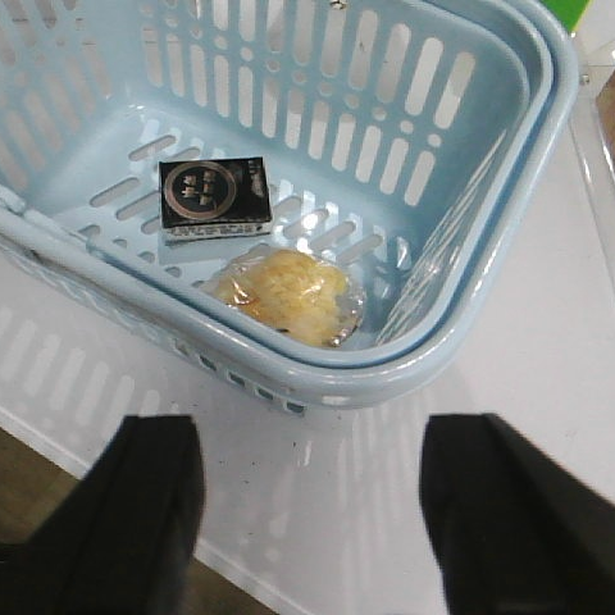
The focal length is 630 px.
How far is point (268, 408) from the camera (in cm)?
40.2
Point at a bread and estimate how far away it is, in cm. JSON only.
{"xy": [286, 295], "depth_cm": 36.9}
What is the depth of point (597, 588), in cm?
7.0
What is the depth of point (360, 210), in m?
0.463
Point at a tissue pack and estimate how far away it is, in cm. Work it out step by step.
Pixel: (214, 195)
Edge pixels: (160, 202), (269, 196)
Size in pixels = sqrt((269 - 160)^2 + (202 - 196)^2) = 109 px
True size: about 7.4 cm
Depth = focal length * true size / size in pixels = 630 * 7.4 / 109 = 42.8 cm
